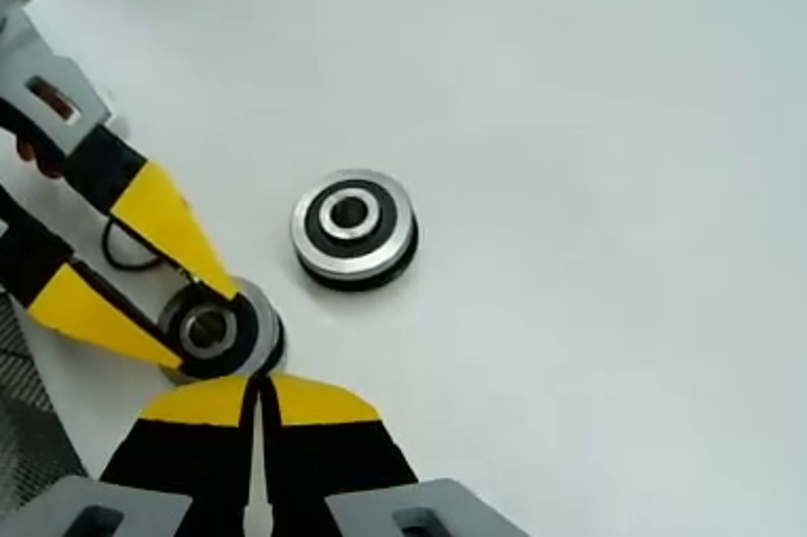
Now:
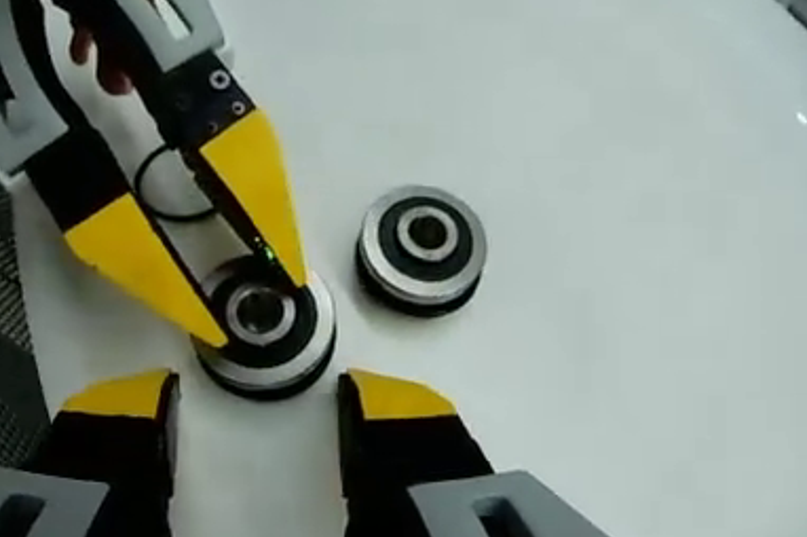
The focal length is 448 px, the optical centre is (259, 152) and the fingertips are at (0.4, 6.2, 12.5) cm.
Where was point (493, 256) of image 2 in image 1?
[428, 213]
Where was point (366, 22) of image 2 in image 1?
[271, 32]
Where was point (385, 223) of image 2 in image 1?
[310, 215]
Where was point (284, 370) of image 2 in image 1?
[240, 373]
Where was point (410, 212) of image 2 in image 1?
[330, 199]
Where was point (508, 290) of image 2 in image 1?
[447, 242]
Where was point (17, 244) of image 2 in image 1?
[23, 329]
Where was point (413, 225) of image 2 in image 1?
[334, 210]
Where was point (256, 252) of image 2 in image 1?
[190, 280]
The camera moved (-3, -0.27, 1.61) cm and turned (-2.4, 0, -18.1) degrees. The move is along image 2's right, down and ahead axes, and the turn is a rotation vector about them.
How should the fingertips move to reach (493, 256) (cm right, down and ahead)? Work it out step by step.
In image 1: (428, 213)
Lens distortion: too large to triangulate
Depth: about 14.3 cm
Right of the camera: about 8.4 cm
Down from the camera: about 3.8 cm
From the fingertips = (right, down, depth) - fingertips = (8.4, 3.8, 14.3) - (0.4, 6.2, 12.5) = (8.0, -2.4, 1.8) cm
Would closing now pinch that exact spot? no
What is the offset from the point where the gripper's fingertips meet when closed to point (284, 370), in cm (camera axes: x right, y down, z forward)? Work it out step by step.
In image 1: (240, 373)
Lens distortion: too large to triangulate
Depth: about 10.9 cm
Right of the camera: about 0.7 cm
Down from the camera: about 5.8 cm
From the fingertips = (right, down, depth) - fingertips = (0.7, 5.8, 10.9) - (0.4, 6.2, 12.5) = (0.3, -0.4, -1.6) cm
Would closing now pinch that exact spot? yes
